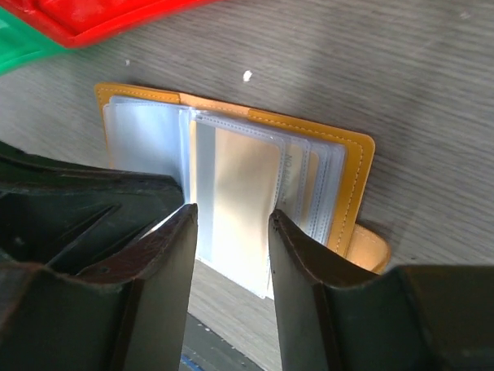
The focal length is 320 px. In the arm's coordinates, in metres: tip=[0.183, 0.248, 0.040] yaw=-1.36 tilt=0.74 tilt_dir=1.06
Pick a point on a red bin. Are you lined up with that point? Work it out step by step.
Red bin: at (79, 12)
Going straight down, the gripper lands at: (248, 200)
Error right in the picture ~ -0.063 m
Error up in the picture ~ 0.086 m
Picture right, in the arm's axes = (cos(yaw), sin(yaw)) = (cos(-1.36), sin(-1.36)) = (0.209, -0.978)
Picture up, in the arm's axes = (-sin(yaw), cos(yaw)) = (0.978, 0.209)
Move = error right * picture right + error up * picture up = -0.063 * (0.209, -0.978) + 0.086 * (0.978, 0.209) = (0.071, 0.080) m
Goal = tip + move = (0.183, 0.248) + (0.071, 0.080) = (0.254, 0.328) m
Distance to move = sqrt(0.071**2 + 0.080**2) = 0.107 m
Lined up (within 0.02 m)? 0.107 >= 0.02, so no
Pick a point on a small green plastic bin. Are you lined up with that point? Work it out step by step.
Small green plastic bin: at (6, 42)
Going straight down, the gripper lands at: (248, 200)
Error right in the picture ~ -0.134 m
Error up in the picture ~ 0.074 m
Picture right, in the arm's axes = (cos(yaw), sin(yaw)) = (cos(-1.36), sin(-1.36)) = (0.209, -0.978)
Picture up, in the arm's axes = (-sin(yaw), cos(yaw)) = (0.978, 0.209)
Move = error right * picture right + error up * picture up = -0.134 * (0.209, -0.978) + 0.074 * (0.978, 0.209) = (0.044, 0.147) m
Goal = tip + move = (0.183, 0.248) + (0.044, 0.147) = (0.227, 0.395) m
Distance to move = sqrt(0.044**2 + 0.147**2) = 0.153 m
Lined up (within 0.02 m)? 0.153 >= 0.02, so no
